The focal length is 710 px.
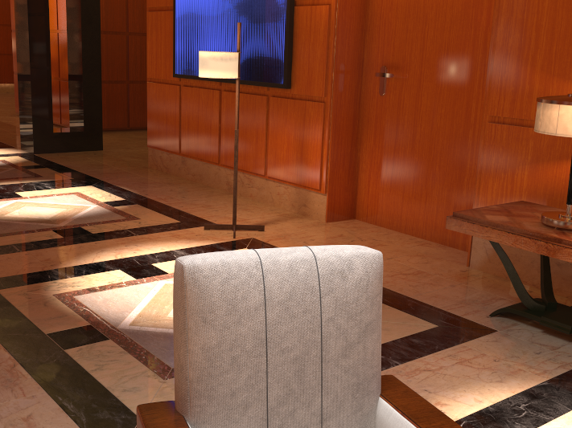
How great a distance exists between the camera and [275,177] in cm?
671

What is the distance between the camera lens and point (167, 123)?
8174mm

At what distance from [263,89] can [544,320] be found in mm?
3697

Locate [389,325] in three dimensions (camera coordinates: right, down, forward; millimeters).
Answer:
(574, 620, 3954)

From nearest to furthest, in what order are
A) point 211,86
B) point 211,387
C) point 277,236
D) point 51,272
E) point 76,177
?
point 211,387, point 51,272, point 277,236, point 211,86, point 76,177

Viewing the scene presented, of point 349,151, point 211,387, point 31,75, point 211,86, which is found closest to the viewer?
point 211,387

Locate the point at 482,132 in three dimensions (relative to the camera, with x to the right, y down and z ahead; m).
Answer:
(1.34, -0.56, 4.89)

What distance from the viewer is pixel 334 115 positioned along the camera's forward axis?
20.0 ft

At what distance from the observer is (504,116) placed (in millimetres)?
4718

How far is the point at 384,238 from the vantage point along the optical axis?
5.85 metres

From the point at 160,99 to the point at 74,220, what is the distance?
267cm

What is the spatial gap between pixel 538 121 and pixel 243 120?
376 centimetres

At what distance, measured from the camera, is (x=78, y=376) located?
10.4ft

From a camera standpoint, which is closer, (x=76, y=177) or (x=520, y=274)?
(x=520, y=274)

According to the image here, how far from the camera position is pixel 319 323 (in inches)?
70.3

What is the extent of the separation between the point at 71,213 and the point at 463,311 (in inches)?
142

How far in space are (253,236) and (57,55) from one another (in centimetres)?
798

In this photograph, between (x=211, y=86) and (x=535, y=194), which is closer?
(x=535, y=194)

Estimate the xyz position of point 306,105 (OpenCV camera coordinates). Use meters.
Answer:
(0.18, -0.95, 6.25)

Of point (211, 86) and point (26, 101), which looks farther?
point (26, 101)

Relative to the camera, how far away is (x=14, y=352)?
11.1ft

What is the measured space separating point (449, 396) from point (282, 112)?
385cm

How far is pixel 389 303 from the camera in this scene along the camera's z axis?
4.30 m
